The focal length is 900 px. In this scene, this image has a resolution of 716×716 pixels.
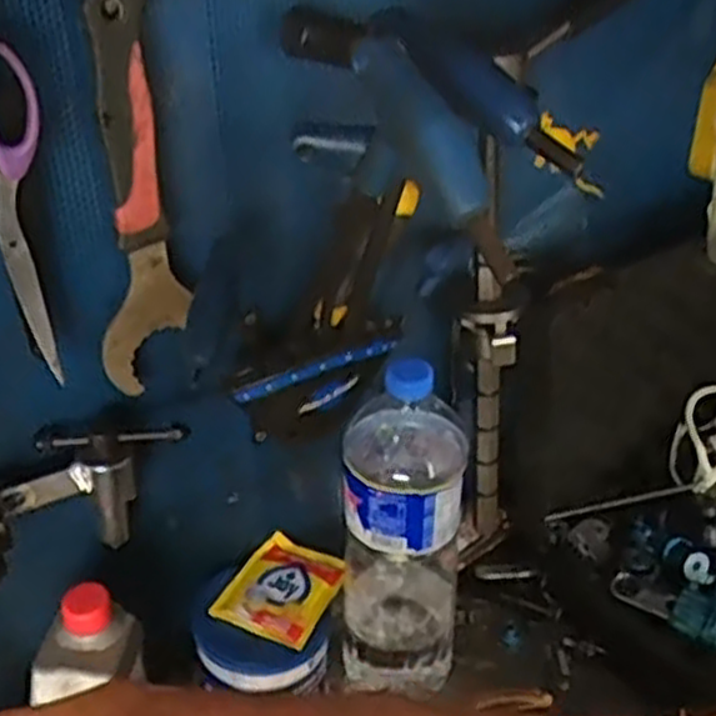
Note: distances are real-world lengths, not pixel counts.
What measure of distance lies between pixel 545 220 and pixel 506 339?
143 mm

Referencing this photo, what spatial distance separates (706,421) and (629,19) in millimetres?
417

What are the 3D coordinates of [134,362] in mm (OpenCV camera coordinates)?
(-144, 3, 583)

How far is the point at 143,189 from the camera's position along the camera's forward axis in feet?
1.730

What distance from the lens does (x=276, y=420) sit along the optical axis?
2.209ft

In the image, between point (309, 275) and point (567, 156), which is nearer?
point (567, 156)

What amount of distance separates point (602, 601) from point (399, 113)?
0.491m

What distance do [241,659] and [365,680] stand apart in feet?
0.367

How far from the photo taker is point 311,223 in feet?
1.914

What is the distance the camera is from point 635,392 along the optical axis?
2.749 feet

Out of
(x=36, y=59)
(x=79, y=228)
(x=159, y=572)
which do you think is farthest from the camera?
(x=159, y=572)

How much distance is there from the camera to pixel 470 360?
30.83 inches

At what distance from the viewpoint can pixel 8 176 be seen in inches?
18.66

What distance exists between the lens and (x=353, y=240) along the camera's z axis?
0.576 metres

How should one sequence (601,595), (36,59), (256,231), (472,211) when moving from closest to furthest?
(472,211) < (36,59) < (256,231) < (601,595)

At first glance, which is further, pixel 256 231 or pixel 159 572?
pixel 159 572

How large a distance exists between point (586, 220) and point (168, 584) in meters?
0.467

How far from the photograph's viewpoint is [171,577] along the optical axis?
27.13 inches

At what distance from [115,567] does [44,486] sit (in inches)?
4.34

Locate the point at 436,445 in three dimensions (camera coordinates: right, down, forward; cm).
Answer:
(5.7, 6.3, 64.7)

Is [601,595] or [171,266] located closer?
[171,266]

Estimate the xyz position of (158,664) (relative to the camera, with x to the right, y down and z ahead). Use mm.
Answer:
(-147, 225, 667)

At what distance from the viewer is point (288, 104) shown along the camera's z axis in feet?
1.890
